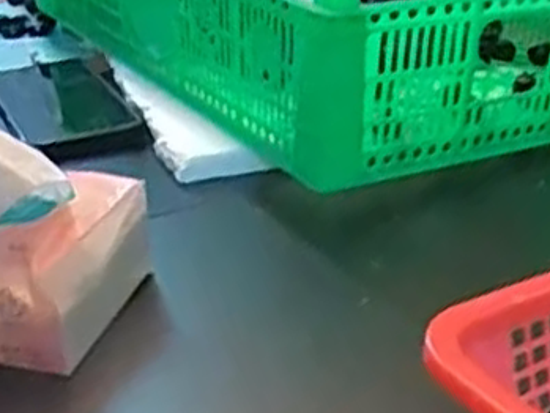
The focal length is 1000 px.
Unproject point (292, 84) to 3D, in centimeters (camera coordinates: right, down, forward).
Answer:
(1.0, -6.9, 56.5)

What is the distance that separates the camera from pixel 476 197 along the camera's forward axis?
584 mm

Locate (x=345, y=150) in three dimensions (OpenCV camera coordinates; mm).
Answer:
(39, -31, 553)

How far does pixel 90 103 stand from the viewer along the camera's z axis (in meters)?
0.822

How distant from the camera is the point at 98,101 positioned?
81.9 centimetres

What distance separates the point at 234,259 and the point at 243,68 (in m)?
0.154

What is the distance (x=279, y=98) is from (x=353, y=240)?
0.103m

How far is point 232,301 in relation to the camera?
467 millimetres

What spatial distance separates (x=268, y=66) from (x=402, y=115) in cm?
8.3

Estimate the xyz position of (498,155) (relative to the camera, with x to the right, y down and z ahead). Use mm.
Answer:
(138, -32, 618)

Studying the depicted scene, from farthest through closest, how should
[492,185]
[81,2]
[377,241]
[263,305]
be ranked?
[81,2], [492,185], [377,241], [263,305]

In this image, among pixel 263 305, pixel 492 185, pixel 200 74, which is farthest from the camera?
pixel 200 74

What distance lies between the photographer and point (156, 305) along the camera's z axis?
475 mm

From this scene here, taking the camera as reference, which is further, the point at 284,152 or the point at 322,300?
the point at 284,152

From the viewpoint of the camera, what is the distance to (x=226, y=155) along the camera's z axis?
1.966 feet

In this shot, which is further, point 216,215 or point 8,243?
point 216,215

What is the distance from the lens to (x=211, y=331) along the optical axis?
445 mm

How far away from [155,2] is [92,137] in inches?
5.46

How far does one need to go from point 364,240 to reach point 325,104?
0.254 feet

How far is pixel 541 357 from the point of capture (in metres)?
0.345

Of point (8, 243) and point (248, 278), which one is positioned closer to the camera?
point (8, 243)

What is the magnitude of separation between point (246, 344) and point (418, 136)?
0.647ft

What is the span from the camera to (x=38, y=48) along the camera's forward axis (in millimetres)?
881
